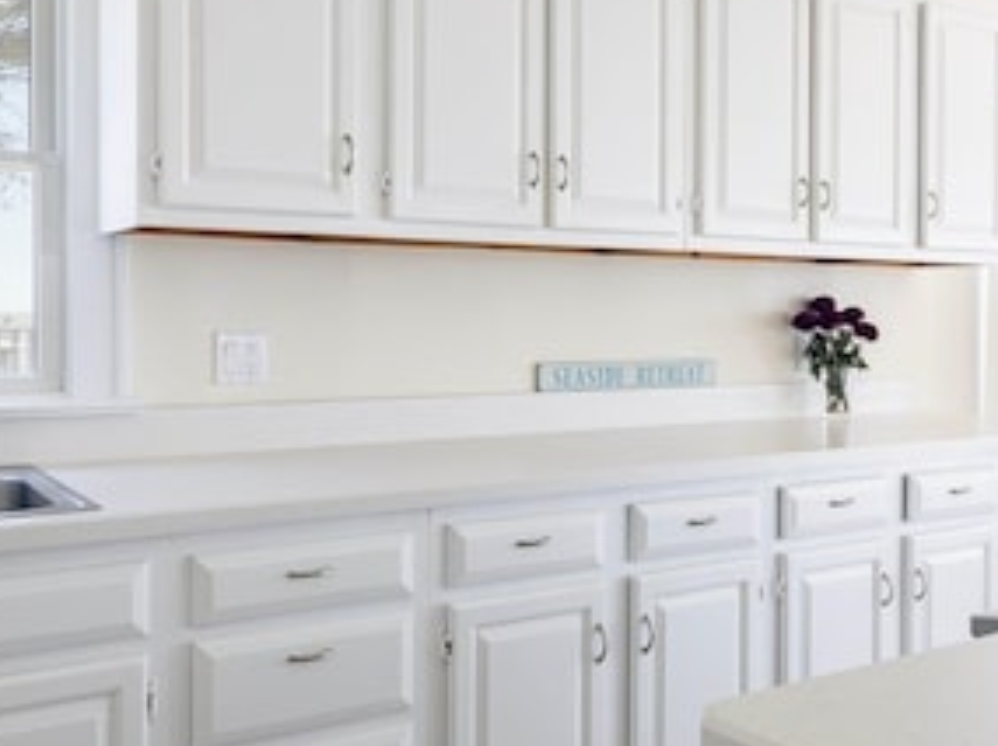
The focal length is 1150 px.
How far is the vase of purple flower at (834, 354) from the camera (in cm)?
352.9
